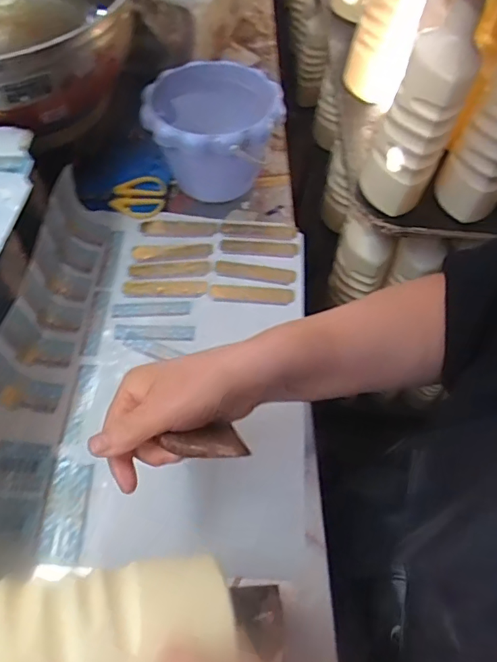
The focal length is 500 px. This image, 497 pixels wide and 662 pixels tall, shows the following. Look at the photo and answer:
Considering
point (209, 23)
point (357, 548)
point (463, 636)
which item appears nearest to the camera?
point (463, 636)

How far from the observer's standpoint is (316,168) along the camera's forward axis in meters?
1.17

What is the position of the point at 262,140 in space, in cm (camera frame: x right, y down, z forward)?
(1.6, -21.3, 55.8)

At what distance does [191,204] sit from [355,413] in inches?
13.48

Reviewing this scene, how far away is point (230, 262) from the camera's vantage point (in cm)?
57.4

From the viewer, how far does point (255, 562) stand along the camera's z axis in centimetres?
42.4

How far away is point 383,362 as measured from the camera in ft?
1.28

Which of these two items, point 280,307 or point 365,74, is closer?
point 280,307

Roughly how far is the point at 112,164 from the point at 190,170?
0.438 ft

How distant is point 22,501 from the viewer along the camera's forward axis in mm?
424

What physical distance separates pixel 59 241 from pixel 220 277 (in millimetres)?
179

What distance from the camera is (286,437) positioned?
1.492 feet

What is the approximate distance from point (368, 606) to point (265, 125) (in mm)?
471

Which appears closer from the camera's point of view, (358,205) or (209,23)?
(358,205)

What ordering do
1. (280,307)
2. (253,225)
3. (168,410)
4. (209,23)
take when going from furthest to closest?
(209,23), (253,225), (280,307), (168,410)

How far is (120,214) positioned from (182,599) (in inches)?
18.22

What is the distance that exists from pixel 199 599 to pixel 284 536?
16.7cm

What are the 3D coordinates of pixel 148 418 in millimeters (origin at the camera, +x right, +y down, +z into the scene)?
(-66, 58, 327)

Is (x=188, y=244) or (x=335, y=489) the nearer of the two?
(x=335, y=489)

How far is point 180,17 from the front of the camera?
66.6 cm

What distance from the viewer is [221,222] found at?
617mm

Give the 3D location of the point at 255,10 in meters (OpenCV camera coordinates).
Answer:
(0.013, -0.589, 0.920)

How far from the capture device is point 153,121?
550 mm
